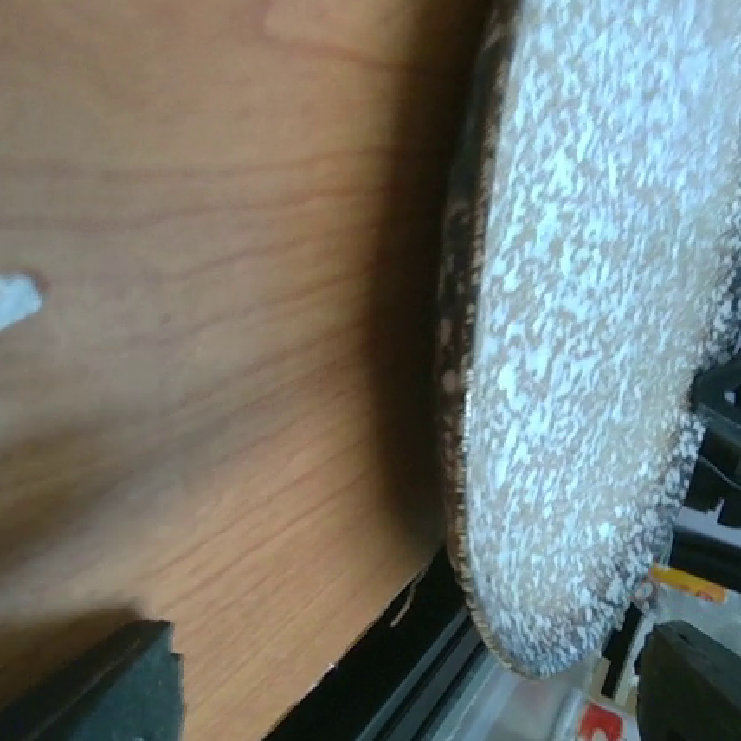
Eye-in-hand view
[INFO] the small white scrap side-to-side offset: Left: 4.0 cm.
